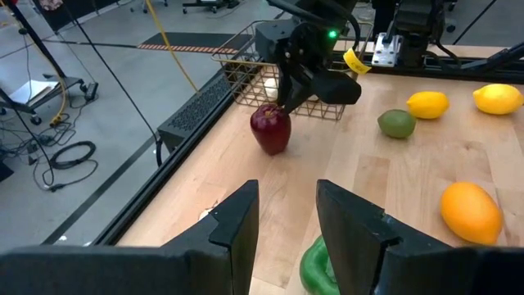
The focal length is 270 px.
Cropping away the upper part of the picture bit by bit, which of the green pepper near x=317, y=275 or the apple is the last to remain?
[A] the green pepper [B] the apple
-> A
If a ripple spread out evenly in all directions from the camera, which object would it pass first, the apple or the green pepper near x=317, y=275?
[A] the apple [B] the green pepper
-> B
